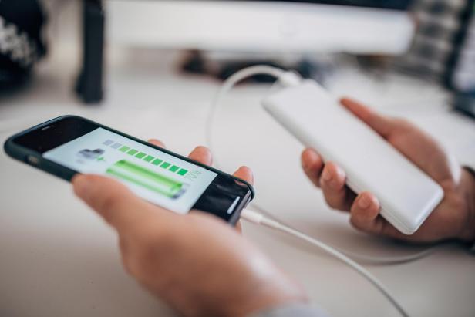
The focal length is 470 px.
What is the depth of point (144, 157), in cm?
26.2
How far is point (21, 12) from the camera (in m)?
0.363
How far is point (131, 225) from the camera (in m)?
0.209
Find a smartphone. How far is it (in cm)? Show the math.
Pixel: (131, 166)
Endpoints: (11, 136), (251, 199)
Span in pixels = sqrt((251 - 11)^2 + (199 - 136)^2) = 248 px
Actual span: about 13.2 cm
Depth = focal length * actual span / span in pixels = 470 * 13.2 / 248 = 25.0 cm
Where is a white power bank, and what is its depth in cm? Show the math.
Pixel: (358, 153)
Endpoints: (281, 90), (429, 214)
Span in pixels = sqrt((429 - 281)^2 + (214 - 90)^2) = 193 px
Actual span: about 13.0 cm
Depth = focal length * actual span / span in pixels = 470 * 13.0 / 193 = 31.7 cm
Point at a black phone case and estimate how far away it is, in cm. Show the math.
Pixel: (70, 173)
Endpoints: (5, 143), (253, 189)
Span in pixels = sqrt((253 - 5)^2 + (189 - 143)^2) = 252 px
Actual span: about 12.3 cm
Depth = focal length * actual span / span in pixels = 470 * 12.3 / 252 = 22.9 cm
